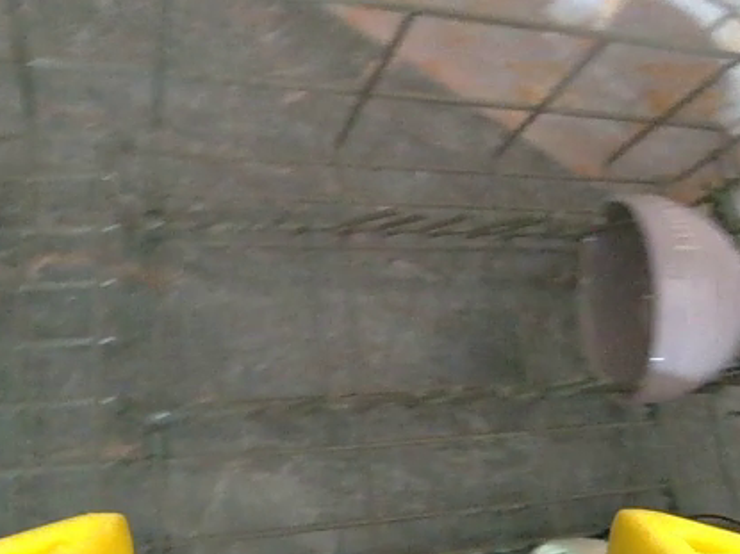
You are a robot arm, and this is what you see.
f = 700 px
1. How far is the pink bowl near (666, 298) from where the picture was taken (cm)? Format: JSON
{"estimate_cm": 32.6}
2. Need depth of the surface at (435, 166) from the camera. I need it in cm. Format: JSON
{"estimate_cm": 50.2}
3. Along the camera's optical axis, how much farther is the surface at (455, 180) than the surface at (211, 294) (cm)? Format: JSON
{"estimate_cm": 8.5}
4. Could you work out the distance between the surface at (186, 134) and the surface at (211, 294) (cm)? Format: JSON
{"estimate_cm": 10.9}
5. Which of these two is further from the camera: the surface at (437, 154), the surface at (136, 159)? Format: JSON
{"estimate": "surface at (437, 154)"}
